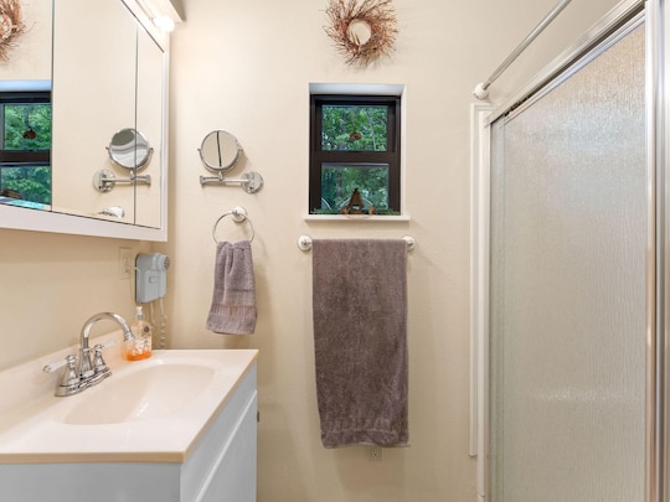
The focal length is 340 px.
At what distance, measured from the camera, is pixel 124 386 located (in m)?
1.01

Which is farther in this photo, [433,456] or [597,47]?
[433,456]

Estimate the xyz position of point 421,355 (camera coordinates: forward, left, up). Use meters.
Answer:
(1.39, -0.35, -0.43)

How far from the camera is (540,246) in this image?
3.29 feet

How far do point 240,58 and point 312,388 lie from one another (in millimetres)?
1363

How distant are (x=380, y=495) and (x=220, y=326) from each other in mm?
951

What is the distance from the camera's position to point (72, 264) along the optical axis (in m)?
0.98

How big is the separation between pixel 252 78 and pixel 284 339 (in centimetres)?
106

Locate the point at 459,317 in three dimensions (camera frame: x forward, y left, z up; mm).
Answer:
(1400, -514, -276)

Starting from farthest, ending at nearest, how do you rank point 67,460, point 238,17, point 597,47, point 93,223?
point 238,17
point 93,223
point 597,47
point 67,460

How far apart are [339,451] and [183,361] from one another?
28.8 inches

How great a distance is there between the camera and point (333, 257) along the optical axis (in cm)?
134

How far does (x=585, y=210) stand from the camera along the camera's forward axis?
809 millimetres

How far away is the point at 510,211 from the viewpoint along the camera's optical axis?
119cm

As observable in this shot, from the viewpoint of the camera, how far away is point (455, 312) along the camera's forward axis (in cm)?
140

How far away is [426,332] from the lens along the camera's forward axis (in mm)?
1398

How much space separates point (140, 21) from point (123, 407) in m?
1.26

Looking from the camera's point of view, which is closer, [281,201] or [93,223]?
[93,223]

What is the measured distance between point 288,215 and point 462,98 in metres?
0.85

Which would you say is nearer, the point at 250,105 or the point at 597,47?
the point at 597,47

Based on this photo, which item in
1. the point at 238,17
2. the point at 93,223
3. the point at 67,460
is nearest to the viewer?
the point at 67,460

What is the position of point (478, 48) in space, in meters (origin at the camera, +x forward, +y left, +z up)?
(1.39, -0.59, 0.83)

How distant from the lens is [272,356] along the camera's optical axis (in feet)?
4.55
